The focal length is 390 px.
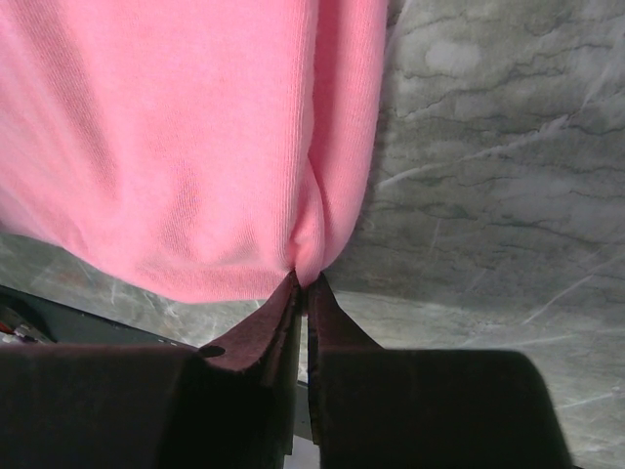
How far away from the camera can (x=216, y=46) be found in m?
0.084

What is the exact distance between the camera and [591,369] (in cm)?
13.4

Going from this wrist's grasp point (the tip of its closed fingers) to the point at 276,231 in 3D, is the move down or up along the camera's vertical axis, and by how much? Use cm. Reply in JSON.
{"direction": "up", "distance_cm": 1.9}

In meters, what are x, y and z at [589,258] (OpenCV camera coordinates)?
(0.071, 0.007, 0.100)

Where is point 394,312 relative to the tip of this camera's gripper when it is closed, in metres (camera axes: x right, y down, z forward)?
(0.034, 0.012, 0.000)

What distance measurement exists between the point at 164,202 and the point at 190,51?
0.180 ft

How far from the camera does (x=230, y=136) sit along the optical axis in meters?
0.100

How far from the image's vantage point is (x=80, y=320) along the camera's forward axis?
0.308 metres

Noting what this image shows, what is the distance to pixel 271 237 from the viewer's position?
11.8cm

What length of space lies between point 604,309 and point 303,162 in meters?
0.098

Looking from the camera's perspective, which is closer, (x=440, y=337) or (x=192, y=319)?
(x=440, y=337)

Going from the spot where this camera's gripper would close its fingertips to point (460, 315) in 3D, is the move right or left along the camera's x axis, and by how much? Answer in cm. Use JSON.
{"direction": "right", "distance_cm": 5.5}

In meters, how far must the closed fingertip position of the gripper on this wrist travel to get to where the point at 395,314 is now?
0.037

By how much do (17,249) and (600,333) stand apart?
1.014ft

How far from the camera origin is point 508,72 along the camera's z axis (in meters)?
0.075

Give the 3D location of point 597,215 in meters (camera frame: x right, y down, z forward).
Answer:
(0.066, -0.004, 0.091)

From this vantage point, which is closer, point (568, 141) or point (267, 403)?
point (267, 403)

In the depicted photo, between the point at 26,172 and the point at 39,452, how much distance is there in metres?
0.155

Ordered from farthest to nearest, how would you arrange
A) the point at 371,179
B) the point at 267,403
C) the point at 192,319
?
the point at 192,319, the point at 371,179, the point at 267,403

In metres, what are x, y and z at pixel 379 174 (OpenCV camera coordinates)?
(0.016, -0.016, 0.104)

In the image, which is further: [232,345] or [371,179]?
[371,179]

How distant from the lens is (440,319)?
14.3cm

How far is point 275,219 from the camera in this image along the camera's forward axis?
112mm

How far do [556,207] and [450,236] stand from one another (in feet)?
0.092

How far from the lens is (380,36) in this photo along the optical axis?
0.249ft

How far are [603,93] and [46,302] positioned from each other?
37.1cm

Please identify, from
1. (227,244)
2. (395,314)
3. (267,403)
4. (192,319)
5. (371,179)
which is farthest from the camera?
(192,319)
